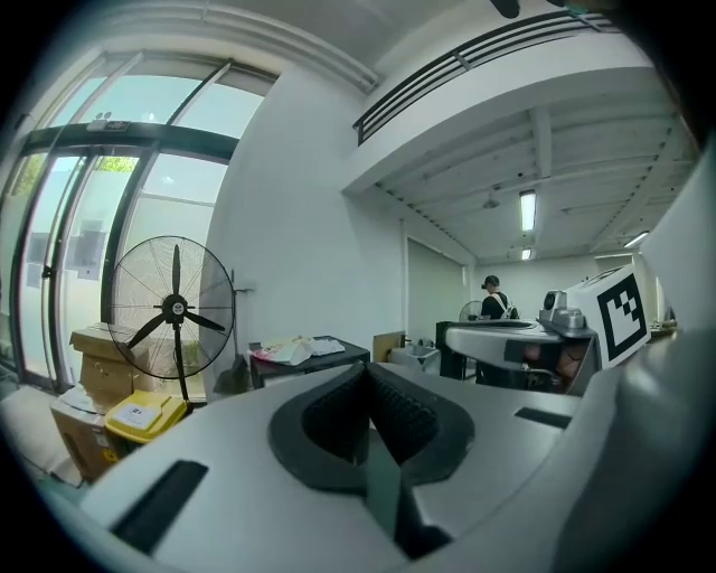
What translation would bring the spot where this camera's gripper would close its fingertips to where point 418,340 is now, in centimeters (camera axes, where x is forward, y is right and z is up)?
(277.1, 104.7, -96.7)

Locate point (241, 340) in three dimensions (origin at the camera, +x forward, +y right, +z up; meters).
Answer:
(1.073, -0.891, -0.421)

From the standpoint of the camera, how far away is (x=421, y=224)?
9.092 feet

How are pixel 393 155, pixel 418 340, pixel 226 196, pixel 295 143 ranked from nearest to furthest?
pixel 226 196, pixel 393 155, pixel 295 143, pixel 418 340

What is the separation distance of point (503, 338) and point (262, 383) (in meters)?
0.755

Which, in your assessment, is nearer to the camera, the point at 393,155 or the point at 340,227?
the point at 393,155

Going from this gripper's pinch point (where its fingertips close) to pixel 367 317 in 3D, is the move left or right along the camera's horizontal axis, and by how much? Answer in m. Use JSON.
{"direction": "right", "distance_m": 0.071}

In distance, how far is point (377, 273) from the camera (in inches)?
81.02

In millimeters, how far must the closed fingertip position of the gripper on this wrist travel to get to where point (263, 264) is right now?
1366

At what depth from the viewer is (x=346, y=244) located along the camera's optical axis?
175.9 cm

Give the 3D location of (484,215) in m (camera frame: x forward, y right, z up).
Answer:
(2.384, 2.119, 1.179)

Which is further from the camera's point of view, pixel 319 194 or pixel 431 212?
pixel 431 212

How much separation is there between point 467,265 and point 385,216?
4117 mm

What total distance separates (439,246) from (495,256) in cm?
288.0

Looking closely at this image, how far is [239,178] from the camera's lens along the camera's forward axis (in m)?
1.069

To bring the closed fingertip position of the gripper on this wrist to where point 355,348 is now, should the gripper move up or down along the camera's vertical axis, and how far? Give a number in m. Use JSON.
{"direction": "down", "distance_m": 0.331}

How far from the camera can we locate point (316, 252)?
5.012 feet

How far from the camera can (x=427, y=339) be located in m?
3.108

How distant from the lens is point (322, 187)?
1.585m

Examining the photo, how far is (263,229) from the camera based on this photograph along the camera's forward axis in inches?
47.97

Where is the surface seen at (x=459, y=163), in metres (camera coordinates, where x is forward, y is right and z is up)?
(1.444, 1.066, 1.305)

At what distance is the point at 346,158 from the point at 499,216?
2645 mm

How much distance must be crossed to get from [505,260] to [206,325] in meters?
6.505

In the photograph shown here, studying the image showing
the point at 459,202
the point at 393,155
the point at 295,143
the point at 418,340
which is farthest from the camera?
the point at 418,340

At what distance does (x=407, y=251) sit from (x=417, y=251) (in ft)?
1.973

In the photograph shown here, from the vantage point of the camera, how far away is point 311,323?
1463 millimetres

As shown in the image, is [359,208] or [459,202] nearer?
[359,208]
